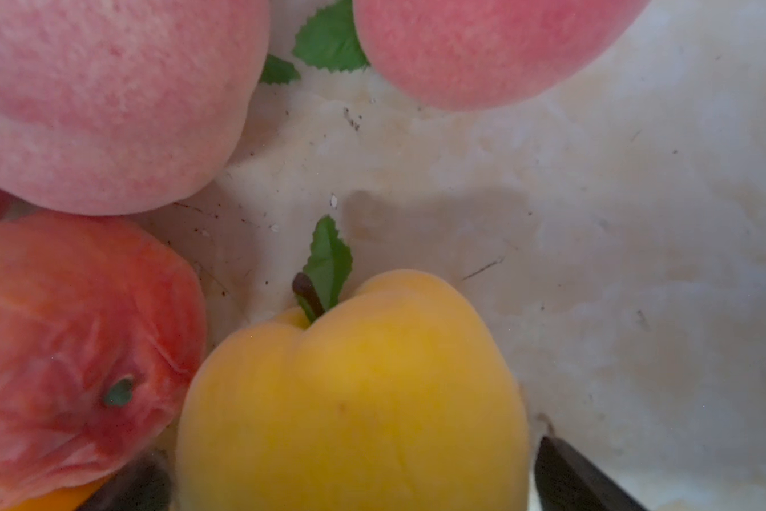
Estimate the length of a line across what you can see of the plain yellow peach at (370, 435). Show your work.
Physical span ≈ 7.7 cm
Endpoints: (177, 435), (529, 435)
Span in pixels = 529 - 177 = 352 px
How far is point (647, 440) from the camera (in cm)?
13.3
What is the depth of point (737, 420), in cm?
13.1
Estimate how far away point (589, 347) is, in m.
0.134
